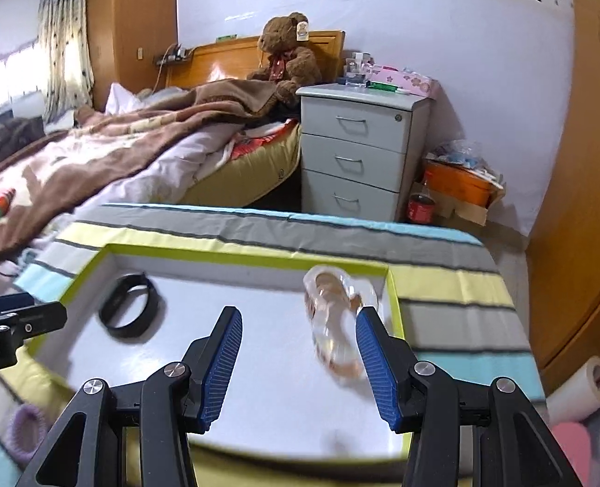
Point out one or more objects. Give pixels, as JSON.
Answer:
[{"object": "clear bracelet", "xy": [336, 326]}]

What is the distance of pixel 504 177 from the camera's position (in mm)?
1020

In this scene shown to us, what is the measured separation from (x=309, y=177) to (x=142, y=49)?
1742 millimetres

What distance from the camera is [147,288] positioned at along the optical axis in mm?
219

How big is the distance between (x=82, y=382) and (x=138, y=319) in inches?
2.99

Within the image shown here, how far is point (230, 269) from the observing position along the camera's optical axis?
0.806ft

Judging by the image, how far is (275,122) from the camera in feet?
3.369

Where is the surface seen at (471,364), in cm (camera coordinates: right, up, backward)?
(13.5, -9.5, -18.0)

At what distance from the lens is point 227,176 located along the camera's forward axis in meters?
0.832

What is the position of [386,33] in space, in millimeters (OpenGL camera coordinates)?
(397, 953, -995)

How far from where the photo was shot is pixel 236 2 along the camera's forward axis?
4.228 feet

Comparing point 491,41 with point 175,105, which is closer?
point 491,41

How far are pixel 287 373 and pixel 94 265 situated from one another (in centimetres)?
21.2

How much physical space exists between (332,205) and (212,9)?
1648 millimetres

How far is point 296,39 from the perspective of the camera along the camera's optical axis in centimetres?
96.2

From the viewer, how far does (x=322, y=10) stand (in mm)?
1085

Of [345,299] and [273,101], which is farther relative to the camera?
[273,101]

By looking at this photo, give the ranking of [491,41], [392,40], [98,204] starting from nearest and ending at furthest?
[98,204] → [491,41] → [392,40]
